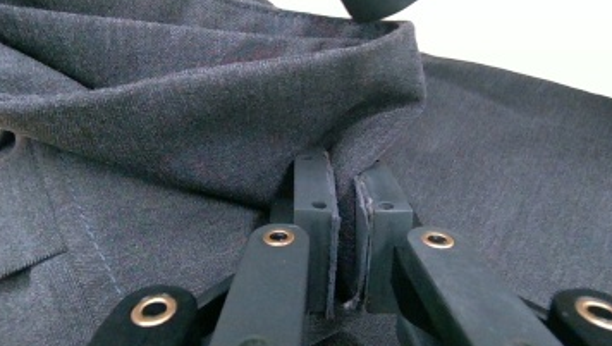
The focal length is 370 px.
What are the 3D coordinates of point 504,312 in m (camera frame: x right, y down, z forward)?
(0.030, 0.021, 0.056)

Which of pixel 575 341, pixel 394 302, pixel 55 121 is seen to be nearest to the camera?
pixel 575 341

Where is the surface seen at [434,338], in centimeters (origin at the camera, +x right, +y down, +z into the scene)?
(2.2, 2.9, 6.5)

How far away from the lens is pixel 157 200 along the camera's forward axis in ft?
0.403

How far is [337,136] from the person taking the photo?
4.21 inches

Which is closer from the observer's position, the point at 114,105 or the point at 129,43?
the point at 114,105

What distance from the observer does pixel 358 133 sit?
10.4 centimetres

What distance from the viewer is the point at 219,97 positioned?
94 mm

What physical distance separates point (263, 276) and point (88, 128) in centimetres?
7.5

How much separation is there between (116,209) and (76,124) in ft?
0.095

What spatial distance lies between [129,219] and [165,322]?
71 millimetres

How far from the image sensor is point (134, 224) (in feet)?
0.378

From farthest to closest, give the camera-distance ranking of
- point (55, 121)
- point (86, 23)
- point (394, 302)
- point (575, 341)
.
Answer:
point (86, 23) > point (55, 121) > point (394, 302) > point (575, 341)

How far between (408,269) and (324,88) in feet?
0.157

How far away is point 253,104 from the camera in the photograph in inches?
3.74

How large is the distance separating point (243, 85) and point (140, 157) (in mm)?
45

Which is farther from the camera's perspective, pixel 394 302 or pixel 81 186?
pixel 81 186

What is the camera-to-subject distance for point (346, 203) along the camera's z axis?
0.096 m

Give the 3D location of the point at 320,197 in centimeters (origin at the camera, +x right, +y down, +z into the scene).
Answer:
(0.3, 0.5, 8.4)

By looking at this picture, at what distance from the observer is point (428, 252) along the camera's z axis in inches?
2.72

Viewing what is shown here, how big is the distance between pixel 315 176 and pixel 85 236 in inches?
2.82

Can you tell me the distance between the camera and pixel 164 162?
115 mm

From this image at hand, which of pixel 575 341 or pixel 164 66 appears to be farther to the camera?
pixel 164 66
